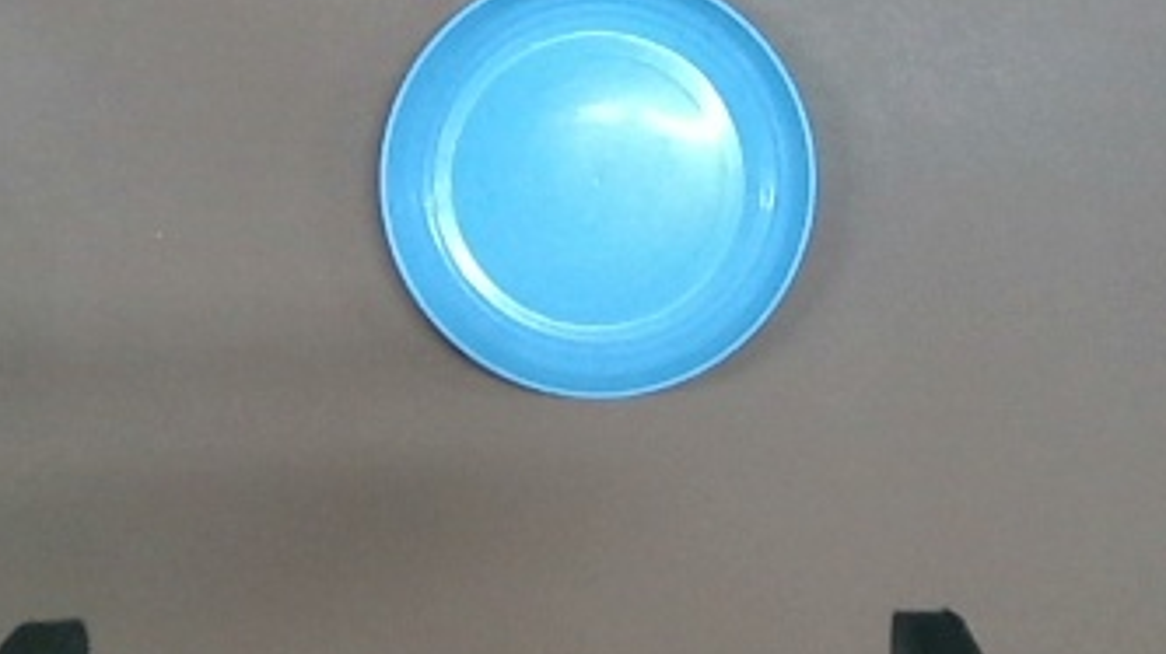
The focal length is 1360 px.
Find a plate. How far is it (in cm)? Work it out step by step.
Pixel: (600, 148)
Edges: (383, 181), (814, 181)
Apparent size = 814 − 383 = 431 px
Physical size ≈ 19.7 cm
Distance from the camera = focal length × physical size ÷ apparent size = 1360 × 19.7 ÷ 431 = 62.2 cm
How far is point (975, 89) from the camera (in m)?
0.636
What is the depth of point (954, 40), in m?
0.637
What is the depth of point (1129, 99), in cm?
63.4
